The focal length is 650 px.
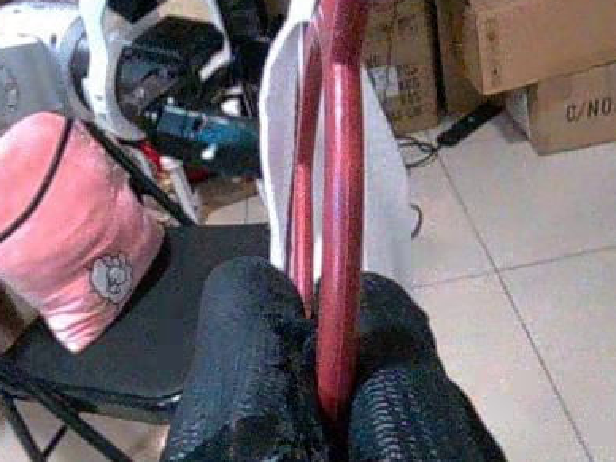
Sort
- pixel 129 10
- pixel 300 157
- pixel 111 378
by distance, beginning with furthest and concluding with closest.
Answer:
pixel 111 378 > pixel 129 10 > pixel 300 157

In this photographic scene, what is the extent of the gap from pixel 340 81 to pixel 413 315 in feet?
0.099

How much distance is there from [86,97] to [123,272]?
60.2 centimetres

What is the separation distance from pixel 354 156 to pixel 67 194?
832 millimetres

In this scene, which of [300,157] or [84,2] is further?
[84,2]

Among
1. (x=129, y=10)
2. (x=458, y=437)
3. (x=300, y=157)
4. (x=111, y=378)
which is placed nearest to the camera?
(x=458, y=437)

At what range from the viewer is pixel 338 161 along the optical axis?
68 millimetres

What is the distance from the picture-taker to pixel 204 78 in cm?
32.1

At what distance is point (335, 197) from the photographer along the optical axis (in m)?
0.067

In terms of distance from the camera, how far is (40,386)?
836 mm

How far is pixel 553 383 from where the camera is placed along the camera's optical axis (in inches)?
41.13

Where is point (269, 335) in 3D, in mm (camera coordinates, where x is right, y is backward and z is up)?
(-4, -72, -12)

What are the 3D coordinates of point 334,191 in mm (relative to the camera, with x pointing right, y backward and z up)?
(3, -67, 4)

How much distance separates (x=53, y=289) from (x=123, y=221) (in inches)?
5.25

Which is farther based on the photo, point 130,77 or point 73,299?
point 73,299

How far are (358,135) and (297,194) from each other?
1.62 inches

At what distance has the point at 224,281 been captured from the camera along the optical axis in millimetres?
88

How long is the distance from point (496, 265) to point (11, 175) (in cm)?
88.7

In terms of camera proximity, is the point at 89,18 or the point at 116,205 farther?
the point at 116,205

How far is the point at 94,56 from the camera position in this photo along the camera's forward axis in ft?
1.009

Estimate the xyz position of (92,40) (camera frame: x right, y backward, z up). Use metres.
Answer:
(-0.103, -0.303, 0.091)

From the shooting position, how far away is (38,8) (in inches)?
13.46

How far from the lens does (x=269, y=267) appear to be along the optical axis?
93mm
